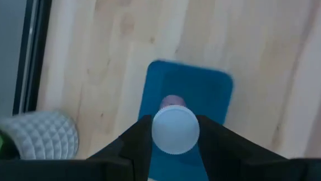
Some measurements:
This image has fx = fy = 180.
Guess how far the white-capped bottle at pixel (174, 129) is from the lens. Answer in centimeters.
10.0
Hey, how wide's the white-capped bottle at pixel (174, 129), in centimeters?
2.7
